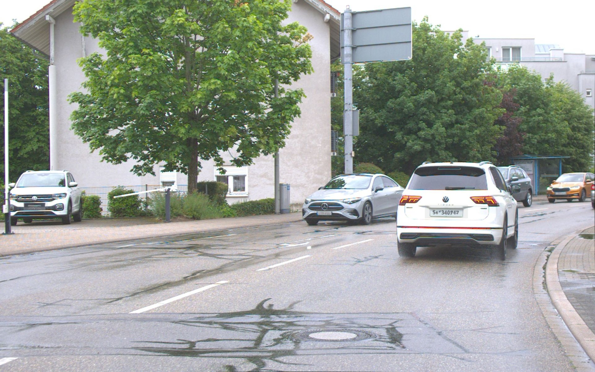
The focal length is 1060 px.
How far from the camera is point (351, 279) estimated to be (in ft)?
48.3

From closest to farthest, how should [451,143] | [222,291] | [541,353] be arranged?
[541,353], [222,291], [451,143]

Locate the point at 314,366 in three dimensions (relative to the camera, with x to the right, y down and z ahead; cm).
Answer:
(15, 143, 830)

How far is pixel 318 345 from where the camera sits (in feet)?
30.7

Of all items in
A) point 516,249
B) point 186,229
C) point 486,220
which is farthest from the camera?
point 186,229

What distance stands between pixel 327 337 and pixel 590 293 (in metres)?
4.88

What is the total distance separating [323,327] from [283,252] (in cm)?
904

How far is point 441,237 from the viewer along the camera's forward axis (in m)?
17.0

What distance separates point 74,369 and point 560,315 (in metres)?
5.59

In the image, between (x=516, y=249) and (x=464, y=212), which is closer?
(x=464, y=212)

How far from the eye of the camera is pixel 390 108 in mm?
50704

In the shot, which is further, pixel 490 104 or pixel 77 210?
pixel 490 104

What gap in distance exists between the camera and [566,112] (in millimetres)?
64869

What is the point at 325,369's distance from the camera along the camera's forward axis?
26.6 ft

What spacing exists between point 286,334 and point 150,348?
1515 millimetres

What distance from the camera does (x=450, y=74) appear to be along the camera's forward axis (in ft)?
166

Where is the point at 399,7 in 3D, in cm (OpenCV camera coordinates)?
(361, -597, 3662)

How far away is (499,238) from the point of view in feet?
55.0

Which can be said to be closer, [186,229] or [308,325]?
[308,325]

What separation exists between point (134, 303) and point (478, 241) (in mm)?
6750

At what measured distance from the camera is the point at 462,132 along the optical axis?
50118 millimetres

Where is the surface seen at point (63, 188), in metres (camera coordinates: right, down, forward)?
(-6.49, 0.17, 29.72)

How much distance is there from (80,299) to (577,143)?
61.5 metres
